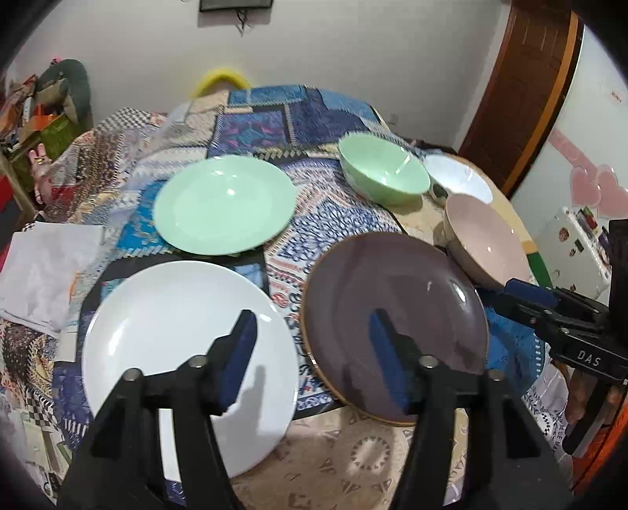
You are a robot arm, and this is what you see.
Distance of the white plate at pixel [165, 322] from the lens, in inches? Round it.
I'd say 7 in.
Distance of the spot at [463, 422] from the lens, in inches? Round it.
I'd say 6 in.
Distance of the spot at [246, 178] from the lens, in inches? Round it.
I'd say 13 in.
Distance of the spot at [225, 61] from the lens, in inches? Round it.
I'd say 39 in.
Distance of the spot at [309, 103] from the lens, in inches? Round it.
I'd say 25 in.
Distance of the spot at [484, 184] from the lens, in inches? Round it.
I'd say 14 in.
